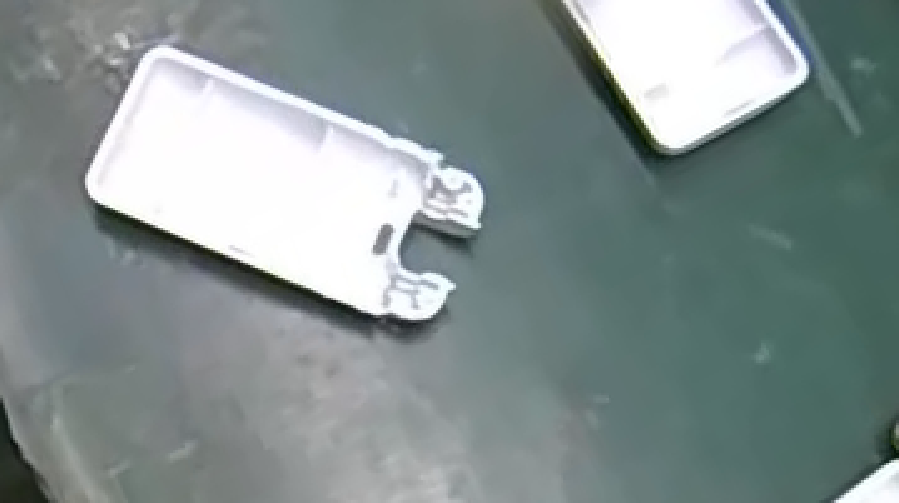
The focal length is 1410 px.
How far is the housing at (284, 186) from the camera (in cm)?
35.8
